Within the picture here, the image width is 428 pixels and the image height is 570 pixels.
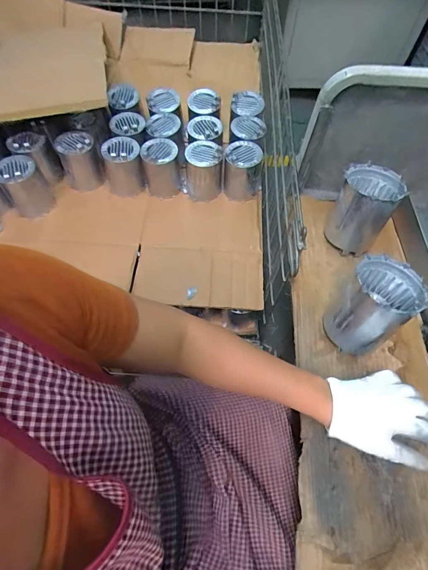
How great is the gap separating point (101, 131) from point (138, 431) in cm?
74.5

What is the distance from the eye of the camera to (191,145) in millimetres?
768

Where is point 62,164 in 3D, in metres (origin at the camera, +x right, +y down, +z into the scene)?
(-0.359, -0.288, 0.765)

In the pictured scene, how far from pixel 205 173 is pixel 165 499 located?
0.628m

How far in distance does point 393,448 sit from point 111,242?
65.8 cm

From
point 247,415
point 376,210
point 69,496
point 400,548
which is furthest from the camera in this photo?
point 247,415

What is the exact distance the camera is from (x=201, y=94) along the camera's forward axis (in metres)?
0.838

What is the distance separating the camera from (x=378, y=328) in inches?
16.45

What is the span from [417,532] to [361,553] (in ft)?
0.251

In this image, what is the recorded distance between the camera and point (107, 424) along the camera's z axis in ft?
0.917

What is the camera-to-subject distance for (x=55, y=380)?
24.7 cm

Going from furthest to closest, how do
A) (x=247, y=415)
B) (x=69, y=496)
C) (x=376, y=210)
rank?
(x=247, y=415), (x=376, y=210), (x=69, y=496)

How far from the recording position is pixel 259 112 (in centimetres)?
82.1

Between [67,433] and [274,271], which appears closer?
[67,433]

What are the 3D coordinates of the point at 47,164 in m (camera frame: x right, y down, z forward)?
(-0.399, -0.291, 0.774)

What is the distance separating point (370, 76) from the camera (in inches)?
17.53

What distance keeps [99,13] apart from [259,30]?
50.8cm

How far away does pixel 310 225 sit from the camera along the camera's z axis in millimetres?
589

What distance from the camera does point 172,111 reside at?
2.704 feet

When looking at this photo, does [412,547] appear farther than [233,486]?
No

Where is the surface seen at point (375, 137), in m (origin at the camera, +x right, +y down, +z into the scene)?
(0.277, -0.254, 0.552)

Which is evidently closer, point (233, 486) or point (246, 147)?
point (233, 486)

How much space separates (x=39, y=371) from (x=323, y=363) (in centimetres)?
38.5
